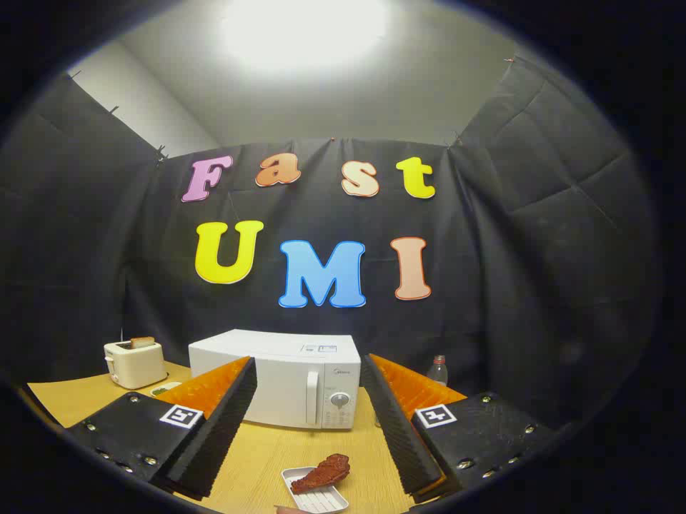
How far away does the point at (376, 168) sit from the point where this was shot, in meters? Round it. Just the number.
1.11
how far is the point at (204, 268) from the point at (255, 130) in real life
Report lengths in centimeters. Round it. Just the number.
232
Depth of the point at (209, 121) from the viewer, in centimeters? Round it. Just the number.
201
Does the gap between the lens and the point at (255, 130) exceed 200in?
no
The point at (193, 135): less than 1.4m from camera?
no
